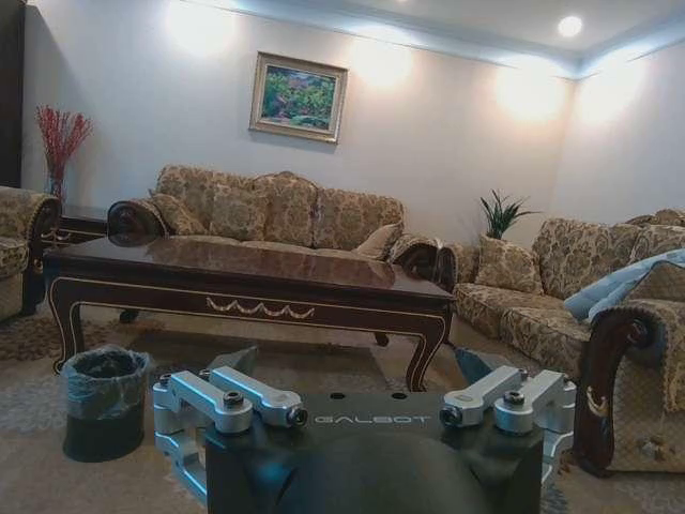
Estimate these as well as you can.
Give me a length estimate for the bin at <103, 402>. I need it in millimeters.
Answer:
approximately 347 mm
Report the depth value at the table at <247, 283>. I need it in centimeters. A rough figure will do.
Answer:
approximately 174 cm
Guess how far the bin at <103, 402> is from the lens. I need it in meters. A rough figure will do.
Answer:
approximately 1.21 m
